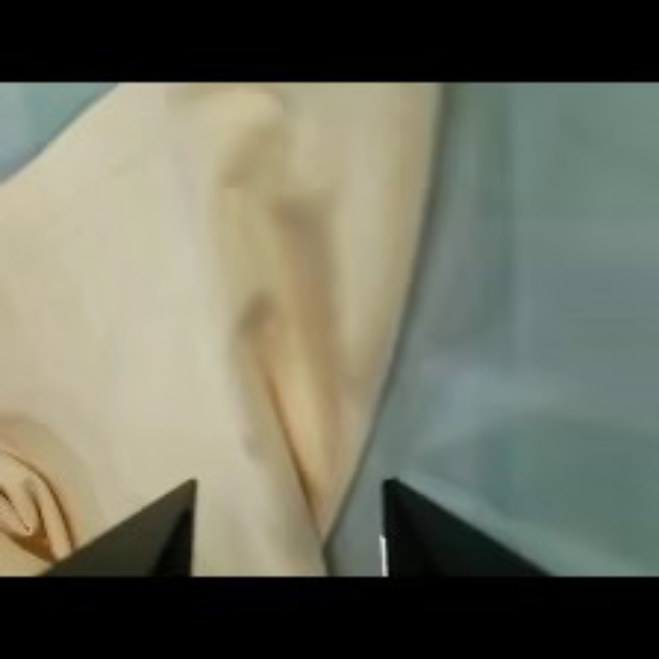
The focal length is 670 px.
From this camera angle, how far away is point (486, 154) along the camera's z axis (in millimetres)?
129

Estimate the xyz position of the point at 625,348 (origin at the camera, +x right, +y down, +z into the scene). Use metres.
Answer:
(0.062, -0.003, 0.123)

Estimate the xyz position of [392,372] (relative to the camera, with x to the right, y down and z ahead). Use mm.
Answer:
(25, 1, 157)

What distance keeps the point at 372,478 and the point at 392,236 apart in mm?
62

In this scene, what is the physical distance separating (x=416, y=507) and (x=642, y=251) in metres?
0.081

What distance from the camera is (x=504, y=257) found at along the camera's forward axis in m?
0.132

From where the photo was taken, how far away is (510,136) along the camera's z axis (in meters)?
0.125

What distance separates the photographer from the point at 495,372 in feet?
0.464

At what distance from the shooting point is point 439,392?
0.151 m

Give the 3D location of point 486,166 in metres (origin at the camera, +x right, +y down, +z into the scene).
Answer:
(0.038, -0.038, 0.129)

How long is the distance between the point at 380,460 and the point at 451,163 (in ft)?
0.239

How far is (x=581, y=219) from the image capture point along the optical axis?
4.71 inches

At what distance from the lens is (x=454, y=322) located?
144 millimetres

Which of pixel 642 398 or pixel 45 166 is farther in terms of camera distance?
pixel 45 166

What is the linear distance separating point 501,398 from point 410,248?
0.037 meters

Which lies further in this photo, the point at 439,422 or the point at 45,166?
the point at 45,166

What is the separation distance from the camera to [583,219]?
11.9 cm

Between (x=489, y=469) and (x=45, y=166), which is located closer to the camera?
(x=489, y=469)

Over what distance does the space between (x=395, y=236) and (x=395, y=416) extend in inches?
1.68

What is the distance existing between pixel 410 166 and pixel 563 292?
40mm

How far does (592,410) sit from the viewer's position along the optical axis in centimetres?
13.1
